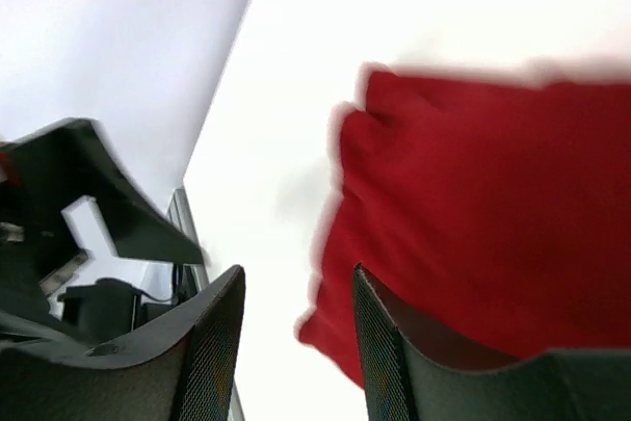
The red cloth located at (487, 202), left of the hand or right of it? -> right
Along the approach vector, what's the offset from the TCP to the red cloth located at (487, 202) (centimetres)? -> 4.8 centimetres forward.
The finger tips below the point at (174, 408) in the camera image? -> No.
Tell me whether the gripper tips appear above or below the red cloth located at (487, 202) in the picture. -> Below.
